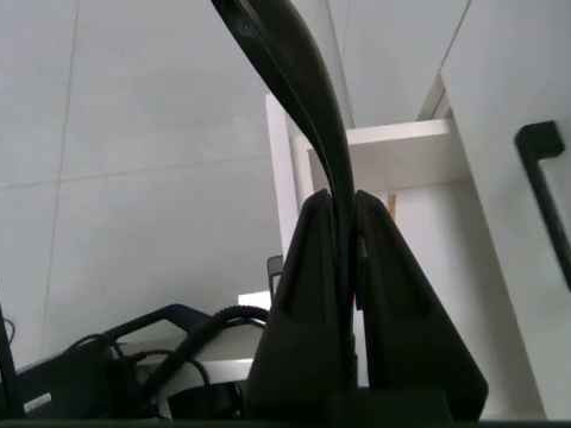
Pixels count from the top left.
depth at the surface at [176, 117] = 101.8 cm
straight-line distance the surface at [32, 382] to the surface at [16, 146] = 75.3 cm
measured depth of the surface at [165, 44] = 110.5 cm
Euclidean distance the surface at [64, 117] to the surface at [176, 117] = 30.9 cm
the surface at [32, 382] camera depth = 53.4 cm
